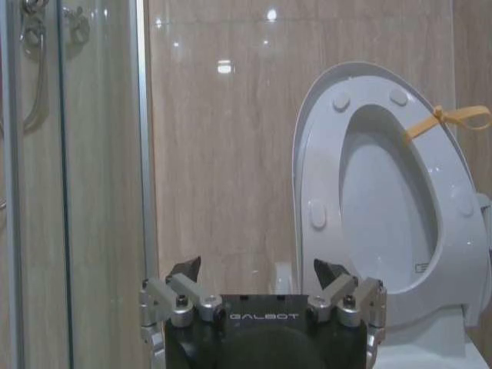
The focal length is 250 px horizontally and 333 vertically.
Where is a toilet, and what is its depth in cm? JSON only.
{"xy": [390, 207], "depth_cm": 56.9}
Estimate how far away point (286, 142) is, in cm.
82.4
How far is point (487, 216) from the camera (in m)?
0.49
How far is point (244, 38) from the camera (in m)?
0.83
